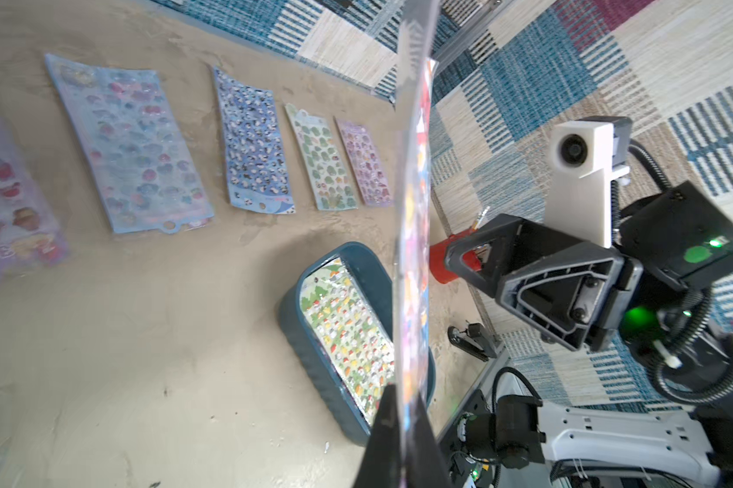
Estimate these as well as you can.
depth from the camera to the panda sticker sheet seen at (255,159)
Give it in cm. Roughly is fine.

roughly 44 cm

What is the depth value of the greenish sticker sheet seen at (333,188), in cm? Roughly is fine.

roughly 53 cm

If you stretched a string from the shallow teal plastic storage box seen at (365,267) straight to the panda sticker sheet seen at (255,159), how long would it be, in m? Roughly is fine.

roughly 0.23 m

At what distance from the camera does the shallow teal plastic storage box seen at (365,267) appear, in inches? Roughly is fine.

roughly 19 in

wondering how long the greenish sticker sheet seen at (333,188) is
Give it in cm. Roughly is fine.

roughly 19 cm

